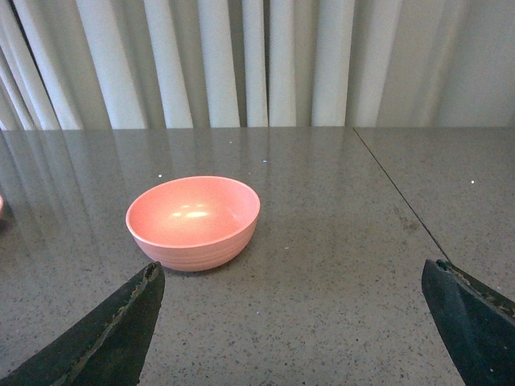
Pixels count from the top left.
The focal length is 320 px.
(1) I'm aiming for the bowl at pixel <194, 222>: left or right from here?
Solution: left
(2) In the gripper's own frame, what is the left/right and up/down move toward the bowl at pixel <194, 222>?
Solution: Left by 0.087 metres, down by 0.155 metres.
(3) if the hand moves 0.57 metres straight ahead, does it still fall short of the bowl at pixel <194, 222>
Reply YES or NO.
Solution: NO.
